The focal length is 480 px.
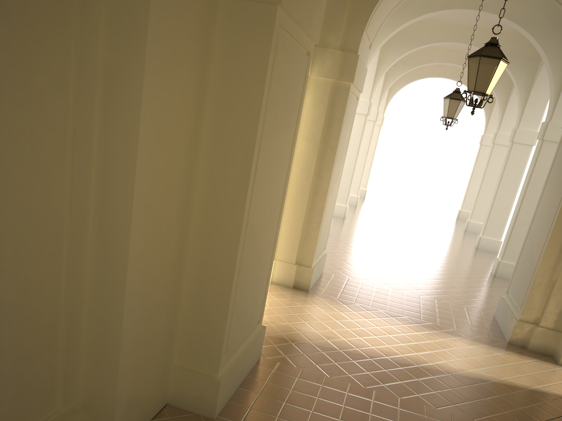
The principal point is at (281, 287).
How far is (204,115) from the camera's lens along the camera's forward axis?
12.7 feet

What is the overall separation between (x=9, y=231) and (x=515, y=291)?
27.3ft

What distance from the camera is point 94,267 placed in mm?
3376

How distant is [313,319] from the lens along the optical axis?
7.50 meters

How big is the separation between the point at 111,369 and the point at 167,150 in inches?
65.4

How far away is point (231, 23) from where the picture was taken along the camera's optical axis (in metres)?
3.65

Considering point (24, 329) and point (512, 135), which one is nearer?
point (24, 329)

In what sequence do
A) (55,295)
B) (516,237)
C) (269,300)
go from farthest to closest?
(516,237)
(269,300)
(55,295)

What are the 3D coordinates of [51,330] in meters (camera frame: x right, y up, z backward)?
(-1.54, -0.29, -3.23)

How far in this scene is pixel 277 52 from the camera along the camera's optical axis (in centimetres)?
381

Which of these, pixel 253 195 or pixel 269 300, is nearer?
pixel 253 195

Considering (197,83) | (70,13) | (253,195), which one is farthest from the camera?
(253,195)

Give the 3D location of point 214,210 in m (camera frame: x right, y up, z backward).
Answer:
(-0.57, 0.65, -4.09)

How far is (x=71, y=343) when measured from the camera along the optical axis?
342 centimetres

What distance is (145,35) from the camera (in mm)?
2847

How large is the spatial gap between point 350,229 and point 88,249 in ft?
41.9

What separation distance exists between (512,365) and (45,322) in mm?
6568

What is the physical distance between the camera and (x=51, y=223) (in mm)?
2959

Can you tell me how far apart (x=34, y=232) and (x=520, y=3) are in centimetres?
1258

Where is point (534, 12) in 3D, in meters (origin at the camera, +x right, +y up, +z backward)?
(5.88, 6.37, -11.15)

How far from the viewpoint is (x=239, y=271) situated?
435 centimetres

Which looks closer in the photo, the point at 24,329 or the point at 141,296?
the point at 24,329

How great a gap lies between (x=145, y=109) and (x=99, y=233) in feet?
2.91
